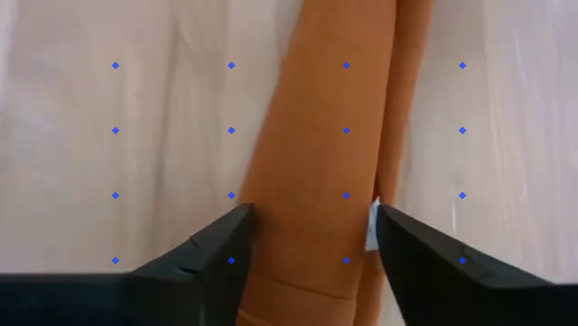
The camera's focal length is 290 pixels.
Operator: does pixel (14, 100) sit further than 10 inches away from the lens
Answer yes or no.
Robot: no
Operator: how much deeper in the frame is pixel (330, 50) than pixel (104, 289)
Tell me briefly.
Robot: My estimate is 4 inches.
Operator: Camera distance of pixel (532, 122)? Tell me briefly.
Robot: I'd say 6 inches.
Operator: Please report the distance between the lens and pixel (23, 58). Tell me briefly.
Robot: 5 inches or so.
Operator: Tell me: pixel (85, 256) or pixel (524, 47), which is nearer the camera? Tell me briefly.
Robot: Pixel (85, 256) is nearer the lens.
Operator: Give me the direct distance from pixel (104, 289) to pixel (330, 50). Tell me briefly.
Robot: About 5 inches apart.
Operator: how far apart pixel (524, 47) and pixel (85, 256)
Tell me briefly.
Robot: I'd say 10 inches.
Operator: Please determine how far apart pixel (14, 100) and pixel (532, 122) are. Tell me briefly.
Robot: roughly 10 inches
